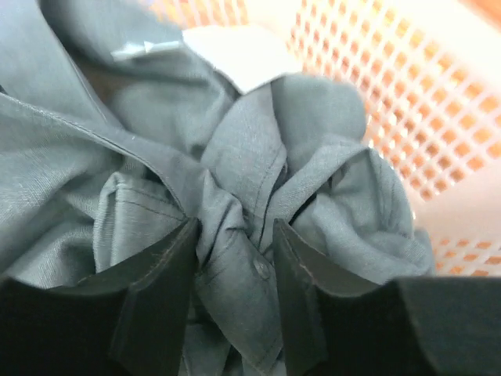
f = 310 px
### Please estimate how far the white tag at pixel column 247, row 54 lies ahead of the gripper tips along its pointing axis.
approximately 4.1 in

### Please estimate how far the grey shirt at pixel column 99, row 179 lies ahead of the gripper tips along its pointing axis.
approximately 0.5 in

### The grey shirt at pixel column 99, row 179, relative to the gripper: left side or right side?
left

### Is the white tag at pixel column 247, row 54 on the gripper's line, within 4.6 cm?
yes

